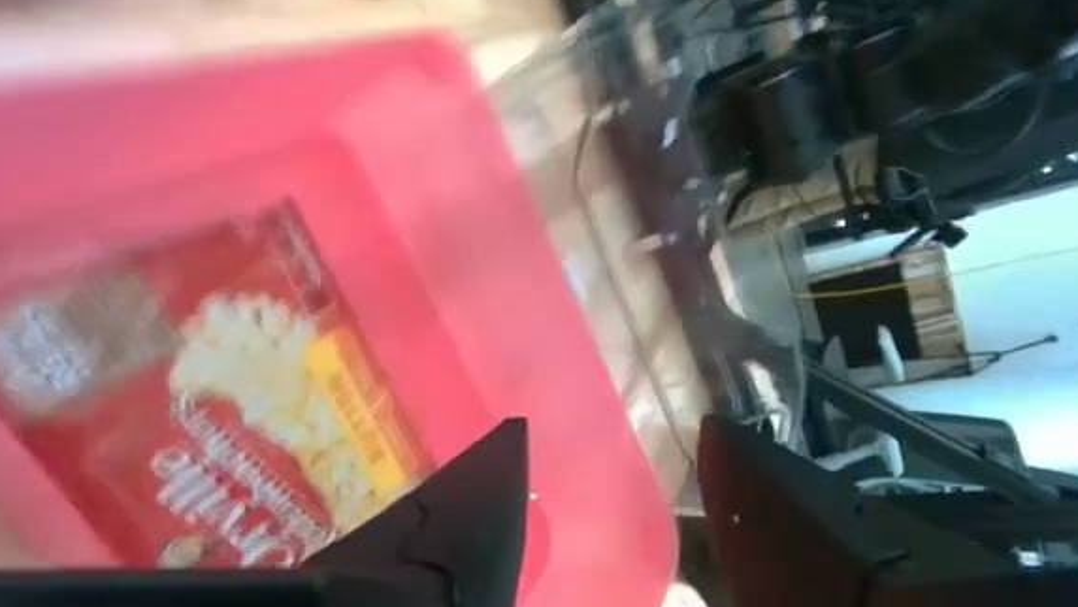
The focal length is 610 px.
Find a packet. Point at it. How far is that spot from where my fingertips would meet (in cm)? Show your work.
Where the fingertips would meet: at (622, 440), depth ≈ 11.0 cm
Packet: at (242, 432), depth ≈ 18.6 cm
Forward = object depth − fingertip depth = 18.6 − 11.0 = 7.6 cm
Right of the fingertips ≈ -11.0 cm
Down from the fingertips ≈ 1.1 cm
Total distance = √(forward² + right² + down²) = √(7.6² + (-11.0)² + 1.1²) = 13.4 cm
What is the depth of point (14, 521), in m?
0.15
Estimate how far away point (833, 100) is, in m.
0.41
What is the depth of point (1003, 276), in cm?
360.3
